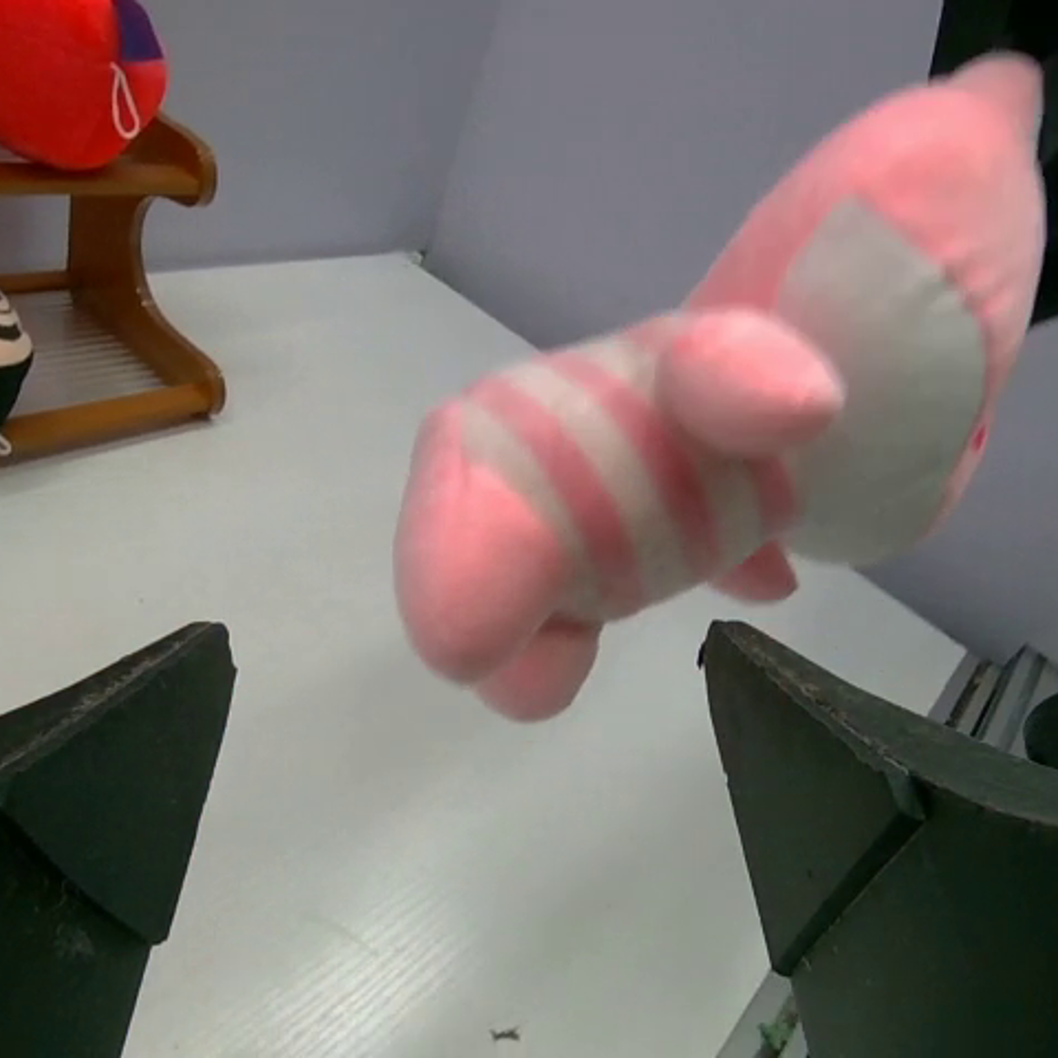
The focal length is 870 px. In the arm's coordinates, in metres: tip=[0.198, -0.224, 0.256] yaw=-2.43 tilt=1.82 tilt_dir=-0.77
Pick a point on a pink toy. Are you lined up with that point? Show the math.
Pink toy: pixel (801, 413)
Spot straight below the gripper: below the image
Gap right in the image ≈ 0.045 m
Gap up in the image ≈ 0.021 m
Image right, in the arm's axes = (cos(yaw), sin(yaw)) = (cos(-2.43), sin(-2.43)) = (-0.757, -0.653)
Image up, in the arm's axes = (-sin(yaw), cos(yaw)) = (0.653, -0.757)
Move = gap right × image right + gap up × image up = 0.045 × (-0.757, -0.653) + 0.021 × (0.653, -0.757) = (-0.020, -0.045) m
Goal = tip + move = (0.198, -0.224) + (-0.020, -0.045) = (0.178, -0.269) m
Length of the move = √((-0.020)² + (-0.045)²) = 0.049 m
Lined up (within 0.02 m)? 0.049 ≥ 0.02, so no
